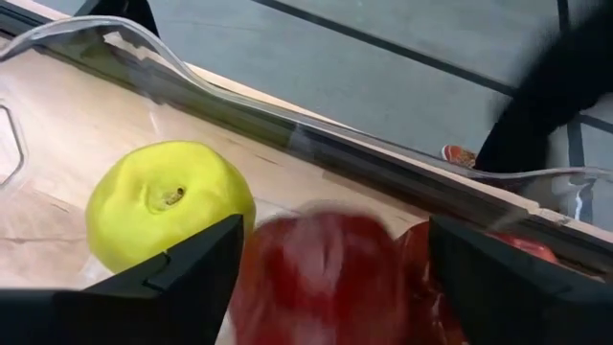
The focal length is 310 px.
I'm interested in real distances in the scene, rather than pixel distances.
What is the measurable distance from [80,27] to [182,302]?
246 mm

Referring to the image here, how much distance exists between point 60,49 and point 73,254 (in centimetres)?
16.0

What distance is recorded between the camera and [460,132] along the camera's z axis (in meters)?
1.449

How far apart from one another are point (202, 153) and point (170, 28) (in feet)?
5.519

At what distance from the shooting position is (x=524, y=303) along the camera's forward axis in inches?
2.55

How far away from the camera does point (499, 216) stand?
216mm

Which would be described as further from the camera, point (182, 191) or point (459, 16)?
point (459, 16)

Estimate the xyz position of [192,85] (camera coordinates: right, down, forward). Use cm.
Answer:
(-8.5, -6.6, 23.3)

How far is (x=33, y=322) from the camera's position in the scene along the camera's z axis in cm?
3.7

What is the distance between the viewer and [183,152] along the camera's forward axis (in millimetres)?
146

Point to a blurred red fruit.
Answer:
[321, 278]

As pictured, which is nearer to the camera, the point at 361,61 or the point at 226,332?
the point at 226,332

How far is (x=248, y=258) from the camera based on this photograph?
0.118 meters

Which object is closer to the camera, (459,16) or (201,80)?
(201,80)

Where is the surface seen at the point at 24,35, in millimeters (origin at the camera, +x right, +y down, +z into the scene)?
(-208, -102, 229)

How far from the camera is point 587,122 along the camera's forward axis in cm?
161.3

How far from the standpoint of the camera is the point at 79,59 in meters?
0.236

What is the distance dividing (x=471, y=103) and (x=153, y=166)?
171.5cm

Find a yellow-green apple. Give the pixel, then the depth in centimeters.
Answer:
(169,207), 13.2 centimeters
